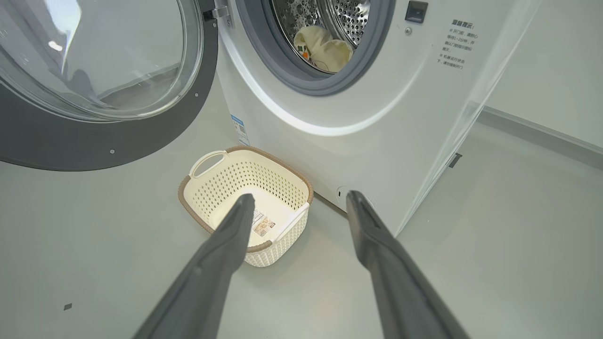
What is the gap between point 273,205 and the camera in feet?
2.163

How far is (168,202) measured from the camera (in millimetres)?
696

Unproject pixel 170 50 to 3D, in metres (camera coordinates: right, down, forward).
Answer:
(-0.253, -0.232, 0.452)

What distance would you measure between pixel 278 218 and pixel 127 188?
1.707 feet

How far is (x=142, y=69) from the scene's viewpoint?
433 millimetres

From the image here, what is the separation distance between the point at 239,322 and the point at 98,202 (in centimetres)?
59.2

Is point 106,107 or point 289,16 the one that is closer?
point 106,107

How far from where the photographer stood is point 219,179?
0.640m

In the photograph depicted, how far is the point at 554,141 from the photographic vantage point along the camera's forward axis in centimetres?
75.7

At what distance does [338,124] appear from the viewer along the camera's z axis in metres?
0.464

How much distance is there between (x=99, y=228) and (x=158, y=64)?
1.670ft

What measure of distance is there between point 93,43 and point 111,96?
3.43 inches

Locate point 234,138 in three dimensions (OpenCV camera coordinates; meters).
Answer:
(-0.250, -0.116, 0.900)

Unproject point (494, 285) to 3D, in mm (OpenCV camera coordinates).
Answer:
(430, 256, 499)

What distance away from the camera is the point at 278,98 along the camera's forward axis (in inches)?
21.63

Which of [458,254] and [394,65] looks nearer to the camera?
[394,65]

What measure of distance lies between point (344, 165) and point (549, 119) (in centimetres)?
76.1

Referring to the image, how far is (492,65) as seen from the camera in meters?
0.262

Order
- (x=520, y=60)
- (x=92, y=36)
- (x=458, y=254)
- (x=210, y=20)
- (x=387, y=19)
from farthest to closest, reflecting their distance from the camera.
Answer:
1. (x=520, y=60)
2. (x=458, y=254)
3. (x=210, y=20)
4. (x=92, y=36)
5. (x=387, y=19)

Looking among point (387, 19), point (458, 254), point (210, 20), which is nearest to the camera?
point (387, 19)

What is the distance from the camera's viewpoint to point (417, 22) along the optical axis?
27.3 centimetres

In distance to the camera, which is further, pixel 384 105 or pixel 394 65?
pixel 384 105

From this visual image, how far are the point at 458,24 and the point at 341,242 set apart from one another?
486mm
